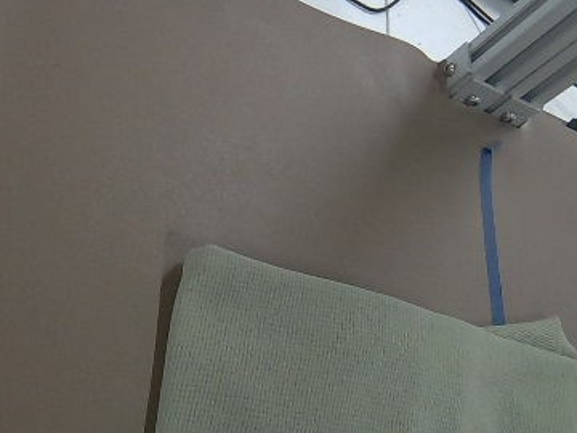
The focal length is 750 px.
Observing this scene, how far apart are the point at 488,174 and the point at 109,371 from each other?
0.970 feet

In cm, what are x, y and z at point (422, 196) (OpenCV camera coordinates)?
(8.1, -1.2, 45.6)

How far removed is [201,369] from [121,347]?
0.122ft

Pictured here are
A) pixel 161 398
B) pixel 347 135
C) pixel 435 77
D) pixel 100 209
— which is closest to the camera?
pixel 161 398

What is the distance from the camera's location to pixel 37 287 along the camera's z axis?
1.008ft

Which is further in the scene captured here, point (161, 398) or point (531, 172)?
point (531, 172)

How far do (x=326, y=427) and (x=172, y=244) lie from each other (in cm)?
11.3

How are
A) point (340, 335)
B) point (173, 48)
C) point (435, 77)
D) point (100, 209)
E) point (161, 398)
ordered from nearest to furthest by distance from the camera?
point (161, 398)
point (100, 209)
point (340, 335)
point (173, 48)
point (435, 77)

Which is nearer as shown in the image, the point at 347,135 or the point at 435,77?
the point at 347,135

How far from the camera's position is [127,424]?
302 millimetres

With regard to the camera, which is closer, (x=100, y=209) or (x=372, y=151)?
(x=100, y=209)

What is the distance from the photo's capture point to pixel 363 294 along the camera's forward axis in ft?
1.302

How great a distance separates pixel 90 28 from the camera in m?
0.380

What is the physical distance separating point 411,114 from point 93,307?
255 millimetres

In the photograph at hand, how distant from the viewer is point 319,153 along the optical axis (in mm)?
427

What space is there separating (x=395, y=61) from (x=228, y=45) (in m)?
0.126

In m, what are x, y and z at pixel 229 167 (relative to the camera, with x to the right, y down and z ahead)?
(-0.031, -0.025, 0.389)

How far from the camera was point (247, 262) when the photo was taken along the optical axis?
366mm

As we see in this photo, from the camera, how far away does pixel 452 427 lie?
15.31 inches

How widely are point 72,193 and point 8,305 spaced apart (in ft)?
0.203

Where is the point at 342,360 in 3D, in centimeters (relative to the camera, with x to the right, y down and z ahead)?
(2.7, 7.2, 37.1)

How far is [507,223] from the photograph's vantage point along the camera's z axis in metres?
0.487

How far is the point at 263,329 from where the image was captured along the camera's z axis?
13.95 inches
